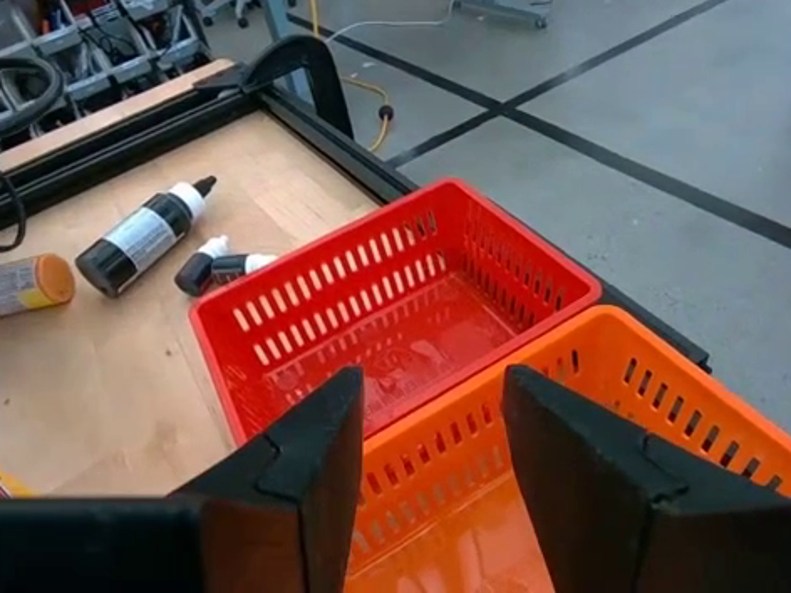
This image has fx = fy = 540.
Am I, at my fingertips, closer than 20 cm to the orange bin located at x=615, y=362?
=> yes
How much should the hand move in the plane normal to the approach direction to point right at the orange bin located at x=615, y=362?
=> Move 7.9 cm right and 4.0 cm down.
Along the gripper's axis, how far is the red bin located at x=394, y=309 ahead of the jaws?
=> 18.4 cm or so.
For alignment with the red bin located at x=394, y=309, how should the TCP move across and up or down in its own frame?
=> Go 0.2 cm left and 5.8 cm down.
